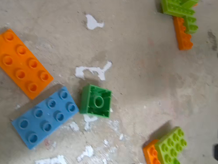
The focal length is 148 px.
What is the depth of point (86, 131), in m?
0.184
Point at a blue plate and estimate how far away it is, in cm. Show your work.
Location: (45, 117)
Edges: (37, 104), (55, 130)
Size in the image = sqrt((55 - 37)**2 + (130 - 104)**2) = 32 px
Actual size ~ 3.1 cm
Distance from the camera = focal length * actual size / size in the image = 148 * 3.1 / 32 = 14.3 cm
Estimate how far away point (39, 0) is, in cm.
17.6
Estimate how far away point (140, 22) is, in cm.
26.3
